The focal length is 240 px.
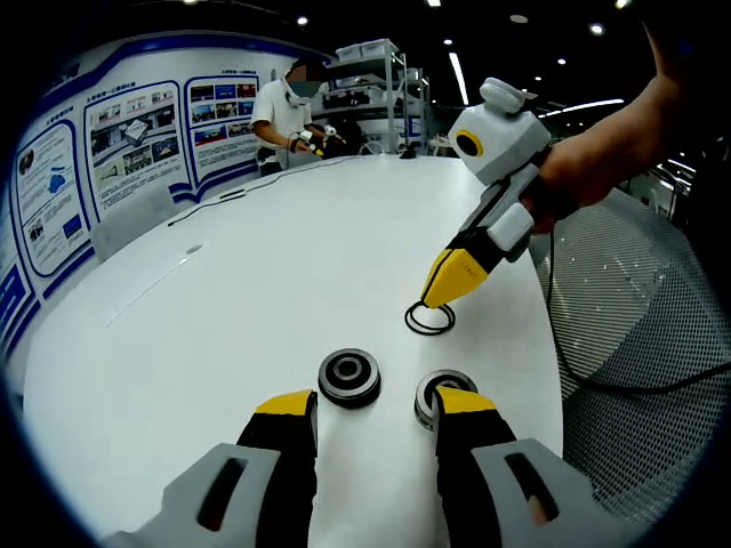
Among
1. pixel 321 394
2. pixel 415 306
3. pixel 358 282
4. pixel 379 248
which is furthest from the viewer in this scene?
pixel 379 248

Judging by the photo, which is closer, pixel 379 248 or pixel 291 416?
pixel 291 416

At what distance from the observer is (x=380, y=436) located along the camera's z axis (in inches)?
5.29

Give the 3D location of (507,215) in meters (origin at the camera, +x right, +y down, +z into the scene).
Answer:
(0.090, -0.043, 0.138)

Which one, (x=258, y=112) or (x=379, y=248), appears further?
(x=258, y=112)

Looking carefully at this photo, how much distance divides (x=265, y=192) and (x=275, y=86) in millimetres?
972

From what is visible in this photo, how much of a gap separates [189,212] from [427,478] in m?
1.060

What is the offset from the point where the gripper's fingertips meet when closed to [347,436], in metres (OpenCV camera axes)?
(-0.019, 0.044, 0.020)

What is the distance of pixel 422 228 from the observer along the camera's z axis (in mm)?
398

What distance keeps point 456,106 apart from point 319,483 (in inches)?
247.13

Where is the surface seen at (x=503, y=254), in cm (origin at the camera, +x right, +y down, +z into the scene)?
(9.2, -1.9, 15.2)

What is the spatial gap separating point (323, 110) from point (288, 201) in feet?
7.057

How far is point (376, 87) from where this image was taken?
191.1 centimetres

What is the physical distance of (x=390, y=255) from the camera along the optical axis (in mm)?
327

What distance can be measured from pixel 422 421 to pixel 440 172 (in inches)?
36.71

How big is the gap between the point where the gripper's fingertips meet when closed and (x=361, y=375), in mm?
41

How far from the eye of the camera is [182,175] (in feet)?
5.002

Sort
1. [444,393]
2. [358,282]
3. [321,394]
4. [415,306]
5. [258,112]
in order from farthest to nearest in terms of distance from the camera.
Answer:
[258,112] > [358,282] > [415,306] > [321,394] > [444,393]

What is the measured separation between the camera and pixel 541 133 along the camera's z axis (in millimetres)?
130

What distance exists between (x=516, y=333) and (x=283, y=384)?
21.0 centimetres

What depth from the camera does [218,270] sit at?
12.93 inches

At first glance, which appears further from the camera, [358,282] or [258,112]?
[258,112]

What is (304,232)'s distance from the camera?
0.415 m

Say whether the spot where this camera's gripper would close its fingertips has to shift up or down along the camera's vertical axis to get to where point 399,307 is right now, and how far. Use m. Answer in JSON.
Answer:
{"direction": "up", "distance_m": 0.032}

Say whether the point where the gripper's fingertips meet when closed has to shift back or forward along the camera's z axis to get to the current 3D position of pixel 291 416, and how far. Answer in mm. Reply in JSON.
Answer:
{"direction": "back", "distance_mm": 35}

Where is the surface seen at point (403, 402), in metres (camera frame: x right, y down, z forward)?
(0.023, 0.086, 0.155)

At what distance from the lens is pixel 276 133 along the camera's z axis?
1194mm
